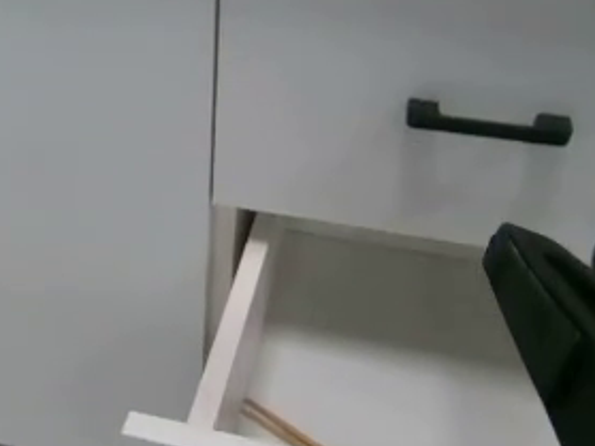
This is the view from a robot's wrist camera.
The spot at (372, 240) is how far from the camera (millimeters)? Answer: It's roughly 799 mm from the lens.
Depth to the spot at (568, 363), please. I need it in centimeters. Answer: The camera is 11.2 cm from the spot at (568, 363).
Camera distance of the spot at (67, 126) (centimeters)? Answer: Estimated at 53.9 cm.
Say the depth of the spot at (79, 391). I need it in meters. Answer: I'd say 0.709 m.
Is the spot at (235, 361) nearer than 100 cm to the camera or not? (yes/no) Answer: yes
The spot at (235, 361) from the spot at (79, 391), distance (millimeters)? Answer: Straight line: 281 mm.
